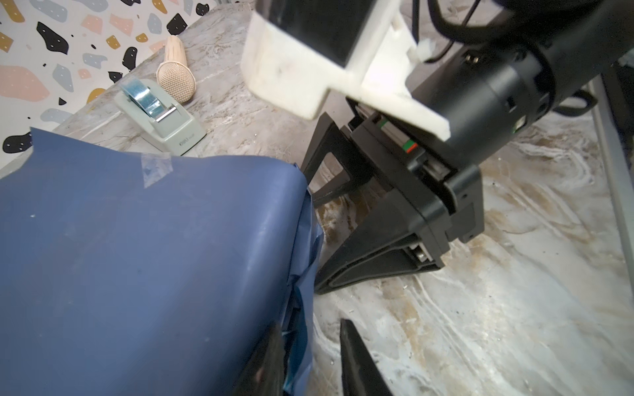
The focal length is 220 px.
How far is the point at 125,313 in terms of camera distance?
0.315ft

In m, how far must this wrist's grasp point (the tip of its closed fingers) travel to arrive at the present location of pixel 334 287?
0.052

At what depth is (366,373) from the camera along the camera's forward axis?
0.212ft

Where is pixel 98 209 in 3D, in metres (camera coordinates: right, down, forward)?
(-0.131, 0.000, 0.136)

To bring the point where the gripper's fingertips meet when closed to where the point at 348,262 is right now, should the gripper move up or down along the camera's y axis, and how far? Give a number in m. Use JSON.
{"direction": "up", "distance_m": 0.024}

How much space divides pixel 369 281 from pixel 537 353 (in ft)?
0.308

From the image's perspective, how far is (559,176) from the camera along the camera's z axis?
0.562 feet

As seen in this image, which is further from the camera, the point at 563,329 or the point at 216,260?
the point at 563,329

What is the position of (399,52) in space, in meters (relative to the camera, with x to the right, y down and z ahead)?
(0.036, -0.060, 0.092)

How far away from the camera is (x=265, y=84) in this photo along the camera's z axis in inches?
2.84

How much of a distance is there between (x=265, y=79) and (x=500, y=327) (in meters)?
0.173

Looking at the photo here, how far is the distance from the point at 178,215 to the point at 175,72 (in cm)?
28.3

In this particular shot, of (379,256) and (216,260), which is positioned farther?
(379,256)

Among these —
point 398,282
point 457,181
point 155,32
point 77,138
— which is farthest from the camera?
point 155,32

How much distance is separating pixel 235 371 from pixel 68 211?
0.479 ft

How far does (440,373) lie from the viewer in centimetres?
12.4

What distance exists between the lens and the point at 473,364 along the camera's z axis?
124 millimetres

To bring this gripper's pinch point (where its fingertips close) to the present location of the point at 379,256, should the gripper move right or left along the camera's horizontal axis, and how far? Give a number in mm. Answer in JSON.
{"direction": "right", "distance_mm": 43}

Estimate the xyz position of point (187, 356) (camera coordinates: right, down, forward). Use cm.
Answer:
(-4.6, 5.1, 8.2)

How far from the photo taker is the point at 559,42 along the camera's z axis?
0.325 ft

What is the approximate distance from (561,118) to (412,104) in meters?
0.211

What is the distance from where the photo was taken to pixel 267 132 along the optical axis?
0.871 feet

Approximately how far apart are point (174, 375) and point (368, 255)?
0.311 feet

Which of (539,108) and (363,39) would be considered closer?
(363,39)

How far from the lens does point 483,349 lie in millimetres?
126

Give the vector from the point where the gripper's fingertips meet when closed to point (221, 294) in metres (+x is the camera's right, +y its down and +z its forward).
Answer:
(-0.037, -0.018, -0.002)

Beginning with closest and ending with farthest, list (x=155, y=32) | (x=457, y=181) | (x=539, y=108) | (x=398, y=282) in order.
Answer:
1. (x=457, y=181)
2. (x=539, y=108)
3. (x=398, y=282)
4. (x=155, y=32)
